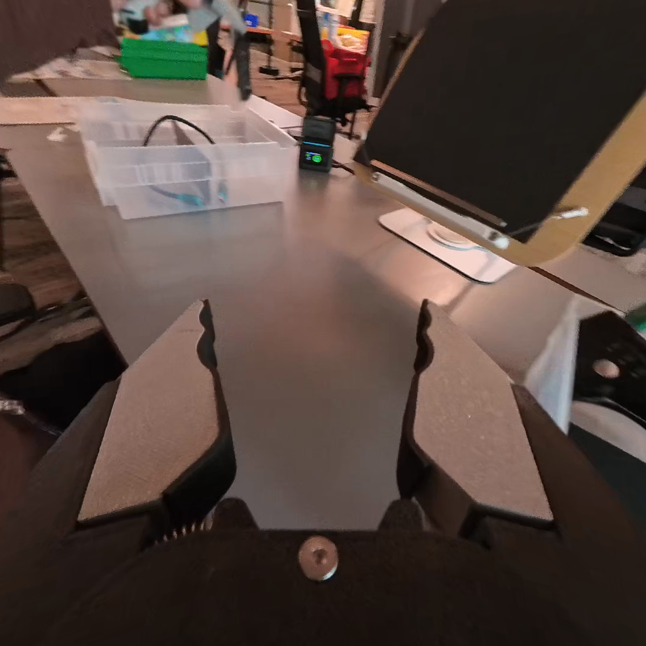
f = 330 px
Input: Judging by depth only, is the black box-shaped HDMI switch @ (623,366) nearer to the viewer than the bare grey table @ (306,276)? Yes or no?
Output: yes
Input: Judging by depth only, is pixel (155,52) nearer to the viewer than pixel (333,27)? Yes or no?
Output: yes
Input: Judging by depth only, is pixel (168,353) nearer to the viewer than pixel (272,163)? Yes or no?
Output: yes
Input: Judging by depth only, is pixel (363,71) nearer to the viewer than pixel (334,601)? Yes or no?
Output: no
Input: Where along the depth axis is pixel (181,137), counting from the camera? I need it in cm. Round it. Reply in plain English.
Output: Pixel (181,137) sits about 59 centimeters away.
